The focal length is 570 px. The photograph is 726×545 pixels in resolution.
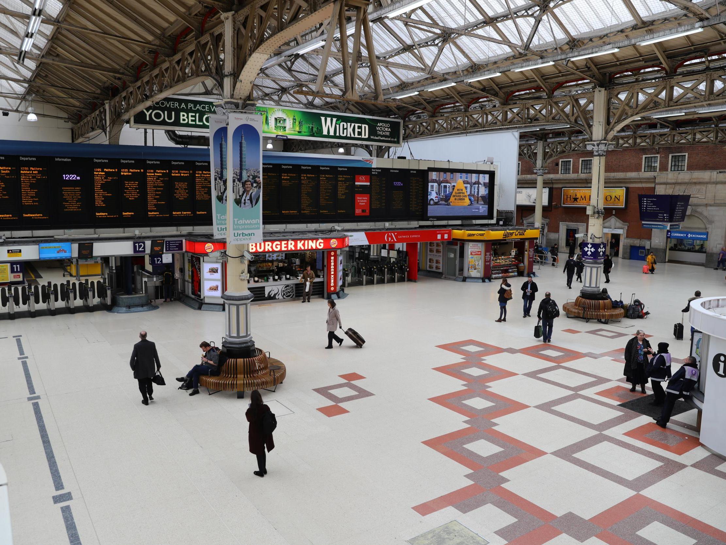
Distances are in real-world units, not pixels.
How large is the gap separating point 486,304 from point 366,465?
13.2 m

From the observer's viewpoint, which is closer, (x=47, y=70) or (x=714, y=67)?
(x=714, y=67)

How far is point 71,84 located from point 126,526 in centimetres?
2108

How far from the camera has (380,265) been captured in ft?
83.0

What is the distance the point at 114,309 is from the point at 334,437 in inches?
483

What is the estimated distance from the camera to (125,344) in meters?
14.5

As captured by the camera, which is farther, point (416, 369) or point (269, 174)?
point (269, 174)

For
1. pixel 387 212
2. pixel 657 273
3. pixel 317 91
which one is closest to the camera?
pixel 317 91

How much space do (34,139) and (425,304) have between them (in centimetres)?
2387

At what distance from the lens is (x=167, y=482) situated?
24.7 ft

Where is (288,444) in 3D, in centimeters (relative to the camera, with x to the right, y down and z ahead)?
(-116, 268, 880)

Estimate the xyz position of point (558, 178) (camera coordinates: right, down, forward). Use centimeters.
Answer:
(1439, -686, 4153)

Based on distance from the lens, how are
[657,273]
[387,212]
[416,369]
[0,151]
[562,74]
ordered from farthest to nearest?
[657,273], [387,212], [562,74], [0,151], [416,369]

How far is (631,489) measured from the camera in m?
7.60

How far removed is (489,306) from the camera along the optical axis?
20203 millimetres

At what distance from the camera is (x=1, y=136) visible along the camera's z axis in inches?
1149

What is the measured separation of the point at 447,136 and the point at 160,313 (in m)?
16.9

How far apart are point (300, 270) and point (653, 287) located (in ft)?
51.5

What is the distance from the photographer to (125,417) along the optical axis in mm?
9766

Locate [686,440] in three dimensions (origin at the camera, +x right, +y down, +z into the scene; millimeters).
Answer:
(5281, 2735, 9227)

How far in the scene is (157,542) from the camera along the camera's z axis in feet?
20.3

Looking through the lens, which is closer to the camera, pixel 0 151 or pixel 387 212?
pixel 0 151

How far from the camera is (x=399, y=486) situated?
7.54 m
